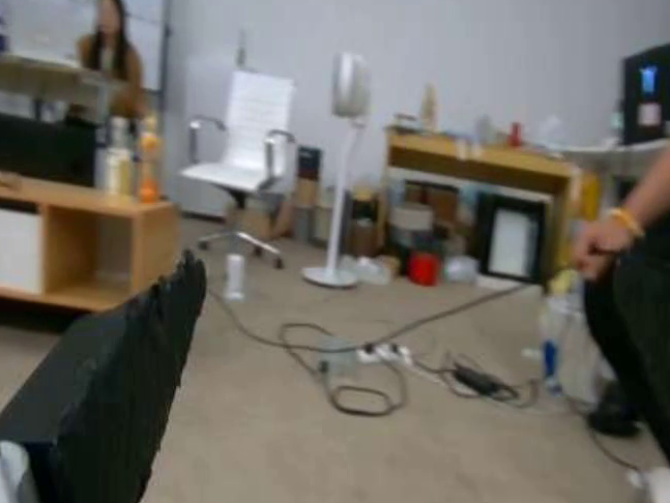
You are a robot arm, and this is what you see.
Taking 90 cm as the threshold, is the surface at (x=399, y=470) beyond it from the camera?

yes

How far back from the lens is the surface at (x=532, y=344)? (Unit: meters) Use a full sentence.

From the lens, the surface at (x=532, y=344) is about 2.455 m away.

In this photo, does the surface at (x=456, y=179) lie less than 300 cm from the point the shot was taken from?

no

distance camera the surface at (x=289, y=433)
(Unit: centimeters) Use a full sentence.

The z-distance from the camera to the surface at (x=289, y=433) is 140.0 cm.

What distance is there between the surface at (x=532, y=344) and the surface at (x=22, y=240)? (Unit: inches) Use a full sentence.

Between the surface at (x=532, y=344) and the surface at (x=22, y=240), the distance is 84.7 in.

